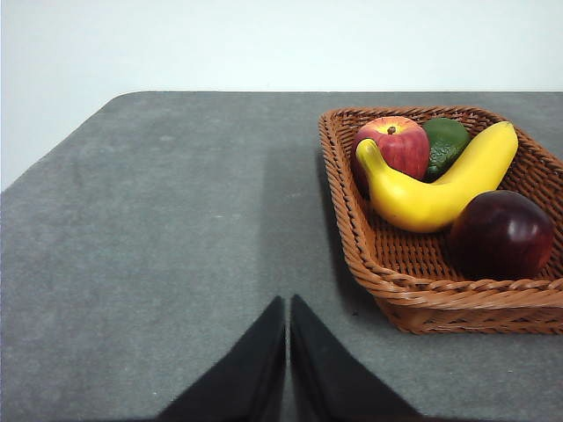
Operator: Find the depth of the brown wicker basket at 413,287.
(1) 0.145 m (2) 0.303 m (3) 0.210 m
Robot: 3
Operator: Depth of the surface at 238,81 from the viewer?
(1) 0.678 m (2) 0.315 m
Robot: 1
Operator: The red apple at 392,145 — depth?
(1) 0.567 m (2) 0.961 m (3) 0.198 m (4) 0.335 m
Robot: 4
Operator: How far is the yellow banana at 435,190 from where the picture was taken?
(1) 0.306 m (2) 0.544 m
Robot: 1
Operator: Check the photo: how much farther is the green fruit at 445,143 than the dark maroon plum at 500,233?
(1) 0.069 m (2) 0.117 m (3) 0.041 m (4) 0.024 m
Robot: 2
